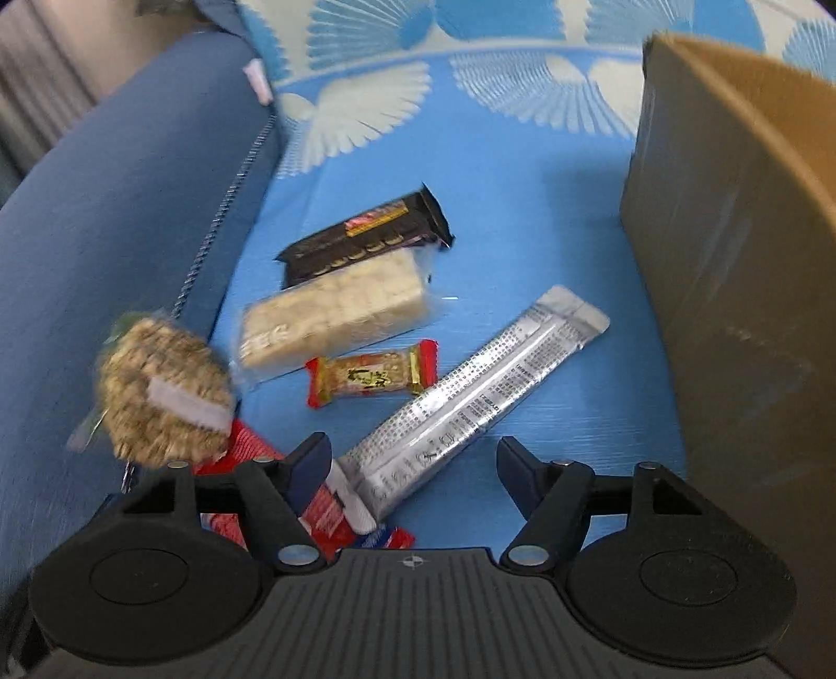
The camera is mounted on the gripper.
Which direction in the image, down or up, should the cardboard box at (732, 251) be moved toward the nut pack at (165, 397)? Down.
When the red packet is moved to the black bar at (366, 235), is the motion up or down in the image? Up.
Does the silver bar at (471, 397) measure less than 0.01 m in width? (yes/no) No.
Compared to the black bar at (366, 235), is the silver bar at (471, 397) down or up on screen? Down.
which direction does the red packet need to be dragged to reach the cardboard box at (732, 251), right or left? Right.
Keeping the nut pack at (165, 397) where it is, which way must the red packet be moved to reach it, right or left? Left.
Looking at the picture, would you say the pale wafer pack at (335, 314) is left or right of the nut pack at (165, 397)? Right.
